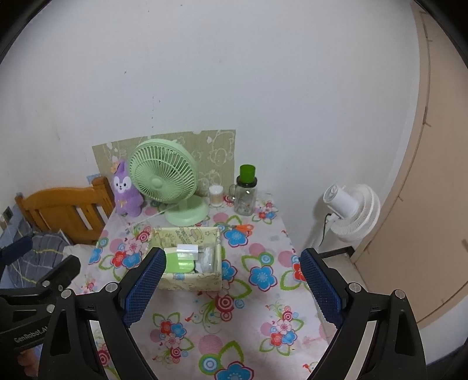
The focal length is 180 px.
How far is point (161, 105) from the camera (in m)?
0.524
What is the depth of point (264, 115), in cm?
59.4
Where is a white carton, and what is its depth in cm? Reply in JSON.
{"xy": [187, 250], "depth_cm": 43.9}
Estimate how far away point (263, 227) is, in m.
0.624
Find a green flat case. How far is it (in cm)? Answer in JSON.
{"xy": [178, 262], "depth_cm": 44.9}
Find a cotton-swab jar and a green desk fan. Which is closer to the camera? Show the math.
Cotton-swab jar: at (216, 195), depth ≈ 67.7 cm
Green desk fan: at (164, 175), depth ≈ 44.5 cm
Compare the depths: 44.5 < 67.7
Answer: green desk fan
